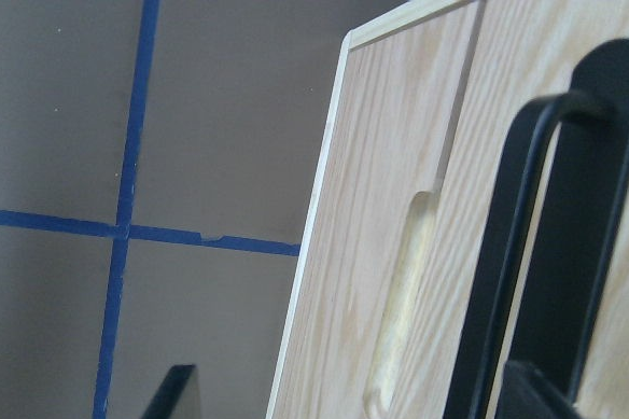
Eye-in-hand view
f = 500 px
move to the long black bar handle at <497, 324> in tool frame: right 45mm / up 19mm / back 1mm
